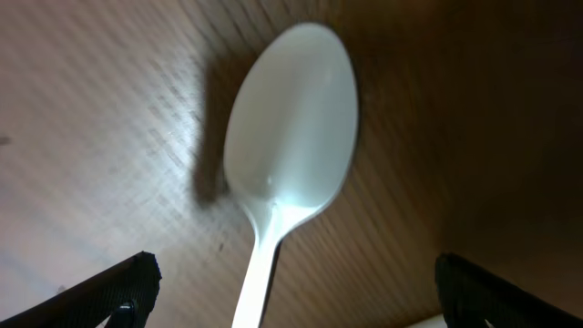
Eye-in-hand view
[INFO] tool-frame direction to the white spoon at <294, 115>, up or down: up
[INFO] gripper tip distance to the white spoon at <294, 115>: 4.9 centimetres
